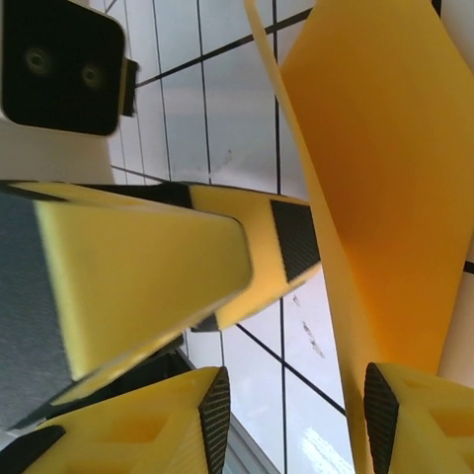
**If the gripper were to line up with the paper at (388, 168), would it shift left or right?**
right

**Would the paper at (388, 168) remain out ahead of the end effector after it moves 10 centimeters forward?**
Nope.

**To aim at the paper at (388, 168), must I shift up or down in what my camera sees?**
up

